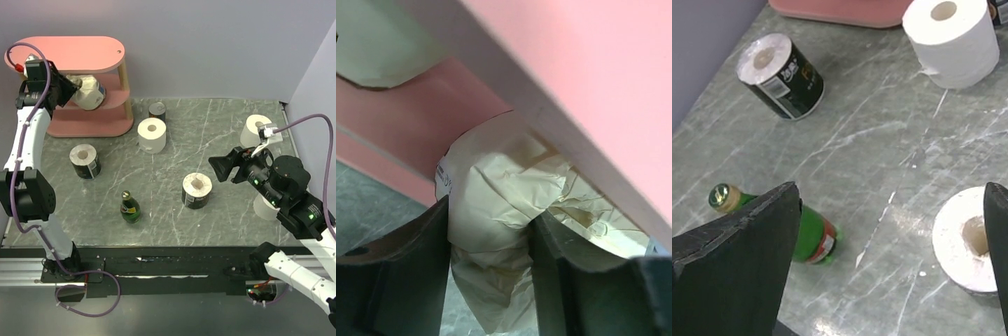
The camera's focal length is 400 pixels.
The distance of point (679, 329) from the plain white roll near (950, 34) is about 47 cm.
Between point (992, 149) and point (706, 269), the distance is 46 cm.
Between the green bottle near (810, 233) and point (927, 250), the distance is 14 cm.
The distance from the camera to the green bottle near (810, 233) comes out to 50 cm.
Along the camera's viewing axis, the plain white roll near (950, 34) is 47 cm out.
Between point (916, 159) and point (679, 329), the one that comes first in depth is point (679, 329).
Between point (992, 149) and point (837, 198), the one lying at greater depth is point (837, 198).
